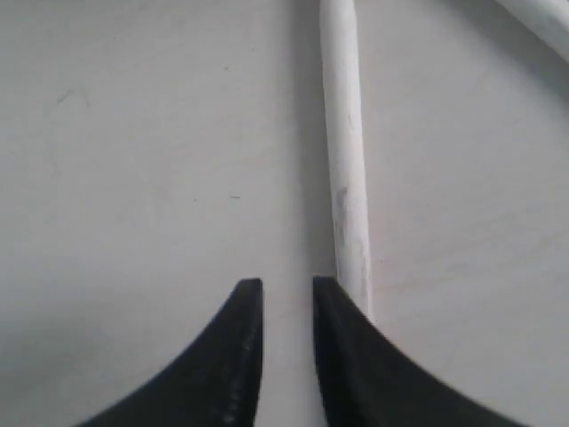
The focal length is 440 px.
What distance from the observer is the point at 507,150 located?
17.0 cm

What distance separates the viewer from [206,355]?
0.260 feet

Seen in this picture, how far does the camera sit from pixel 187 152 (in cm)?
18.3

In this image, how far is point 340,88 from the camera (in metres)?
0.172

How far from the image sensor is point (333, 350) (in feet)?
0.280

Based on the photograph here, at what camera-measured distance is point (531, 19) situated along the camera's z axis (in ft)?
0.534

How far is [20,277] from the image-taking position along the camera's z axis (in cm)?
19.7

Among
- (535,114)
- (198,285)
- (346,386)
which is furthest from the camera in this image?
(198,285)

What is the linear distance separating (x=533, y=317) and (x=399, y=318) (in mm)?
52

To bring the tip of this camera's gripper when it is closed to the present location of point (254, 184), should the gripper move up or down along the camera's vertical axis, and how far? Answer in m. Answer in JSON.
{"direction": "up", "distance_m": 0.036}

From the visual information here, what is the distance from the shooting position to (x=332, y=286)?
10.8 centimetres

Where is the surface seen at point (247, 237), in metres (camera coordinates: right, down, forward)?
(-0.015, 0.018, 0.185)

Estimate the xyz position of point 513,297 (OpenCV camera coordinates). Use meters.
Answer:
(0.092, 0.042, 0.177)

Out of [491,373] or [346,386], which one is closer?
[346,386]

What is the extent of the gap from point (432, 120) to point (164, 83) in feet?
0.357

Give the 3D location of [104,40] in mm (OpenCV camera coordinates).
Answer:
(-73, -63, 181)

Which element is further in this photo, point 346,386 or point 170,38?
point 170,38

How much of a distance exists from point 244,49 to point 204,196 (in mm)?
62

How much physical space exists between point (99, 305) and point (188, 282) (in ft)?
0.139

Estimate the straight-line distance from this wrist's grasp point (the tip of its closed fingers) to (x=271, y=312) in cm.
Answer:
7.1

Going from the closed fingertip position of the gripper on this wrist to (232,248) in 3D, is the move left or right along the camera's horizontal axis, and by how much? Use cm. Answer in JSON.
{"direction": "left", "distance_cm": 2.3}

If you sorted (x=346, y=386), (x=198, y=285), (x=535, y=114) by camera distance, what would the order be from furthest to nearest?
(x=198, y=285)
(x=535, y=114)
(x=346, y=386)

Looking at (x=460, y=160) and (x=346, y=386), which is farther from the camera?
(x=460, y=160)

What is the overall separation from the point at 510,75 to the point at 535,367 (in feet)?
0.385

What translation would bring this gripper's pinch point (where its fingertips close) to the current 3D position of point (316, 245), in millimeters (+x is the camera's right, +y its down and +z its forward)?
(13, -10, 63)

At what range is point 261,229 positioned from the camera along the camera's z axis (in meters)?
0.183

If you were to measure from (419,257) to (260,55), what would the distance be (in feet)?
0.339
